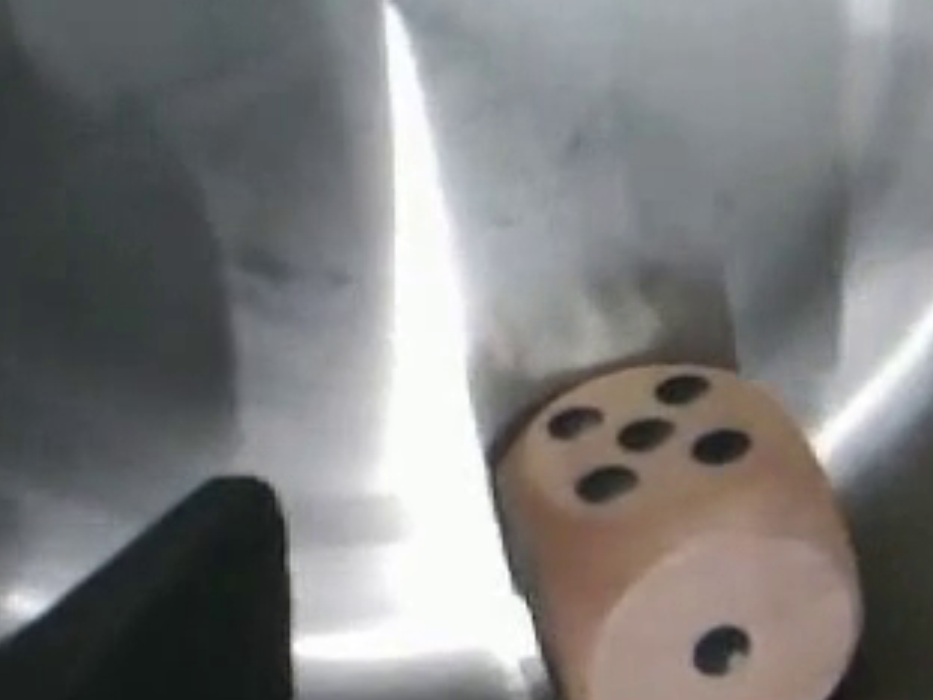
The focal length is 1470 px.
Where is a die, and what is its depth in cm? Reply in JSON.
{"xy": [668, 507], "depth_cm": 13.3}
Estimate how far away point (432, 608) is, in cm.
16.1
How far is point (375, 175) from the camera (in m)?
0.14
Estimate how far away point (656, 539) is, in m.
0.13
